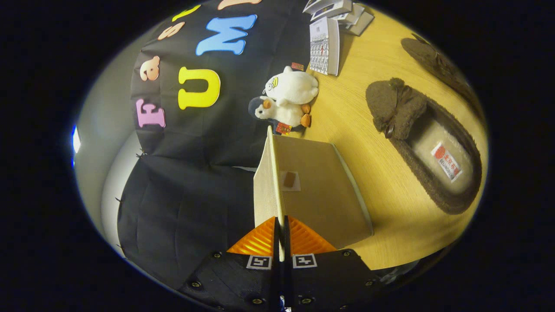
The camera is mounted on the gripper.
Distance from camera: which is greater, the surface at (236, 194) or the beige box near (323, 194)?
The surface at (236, 194).
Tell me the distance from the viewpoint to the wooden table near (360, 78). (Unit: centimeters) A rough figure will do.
Approx. 24 cm.
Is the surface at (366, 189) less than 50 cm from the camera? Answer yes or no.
Yes.
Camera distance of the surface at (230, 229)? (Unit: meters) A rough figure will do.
Approx. 0.71 m.
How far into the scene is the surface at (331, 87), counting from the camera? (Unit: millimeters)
Approx. 350 mm.
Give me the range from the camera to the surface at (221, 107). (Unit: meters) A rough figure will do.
Approx. 0.75 m.
